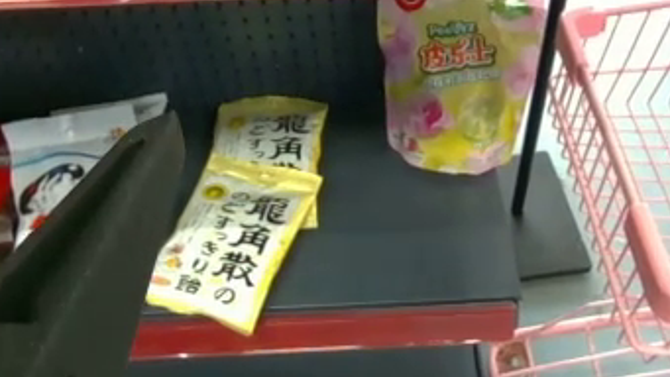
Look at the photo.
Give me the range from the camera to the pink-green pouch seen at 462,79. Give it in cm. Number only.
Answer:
66.1
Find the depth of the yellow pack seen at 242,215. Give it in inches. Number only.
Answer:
26.8
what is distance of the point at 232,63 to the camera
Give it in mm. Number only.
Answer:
770
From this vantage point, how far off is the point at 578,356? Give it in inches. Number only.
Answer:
41.1
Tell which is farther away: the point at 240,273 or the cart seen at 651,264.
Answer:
point at 240,273
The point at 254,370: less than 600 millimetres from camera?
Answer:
no
